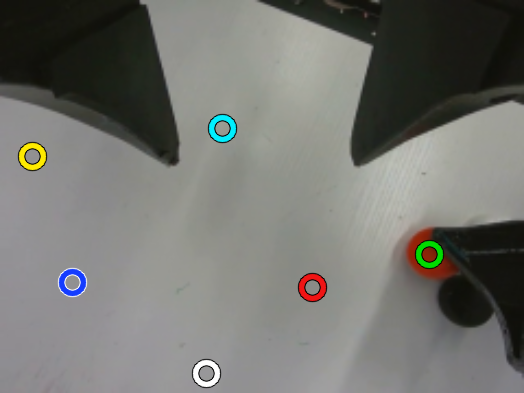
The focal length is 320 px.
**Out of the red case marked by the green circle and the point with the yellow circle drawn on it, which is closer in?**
The red case marked by the green circle.

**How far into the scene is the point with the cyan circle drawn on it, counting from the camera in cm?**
33.1 cm.

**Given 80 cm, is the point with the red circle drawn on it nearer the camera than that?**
Yes.

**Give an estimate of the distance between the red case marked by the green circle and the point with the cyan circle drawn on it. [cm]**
23.2 cm.

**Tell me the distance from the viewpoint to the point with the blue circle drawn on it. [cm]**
33.6 cm.

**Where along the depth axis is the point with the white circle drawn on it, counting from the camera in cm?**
32.5 cm.

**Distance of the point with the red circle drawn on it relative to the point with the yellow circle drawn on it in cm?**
32.9 cm.

